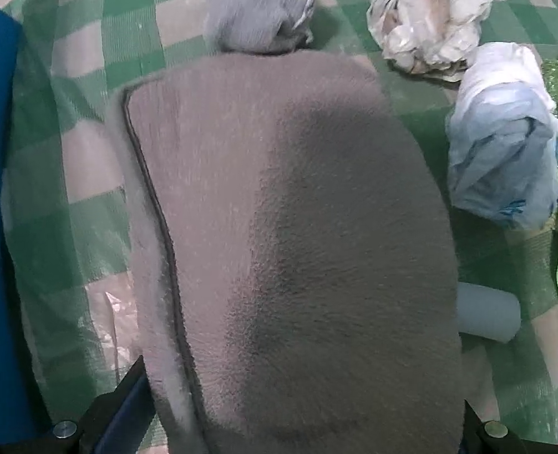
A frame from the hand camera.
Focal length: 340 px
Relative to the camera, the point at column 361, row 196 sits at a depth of 9 cm.
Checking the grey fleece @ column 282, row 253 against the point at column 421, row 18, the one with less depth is the grey fleece @ column 282, row 253.
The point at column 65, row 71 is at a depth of 13 cm.
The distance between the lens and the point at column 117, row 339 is 11 cm.
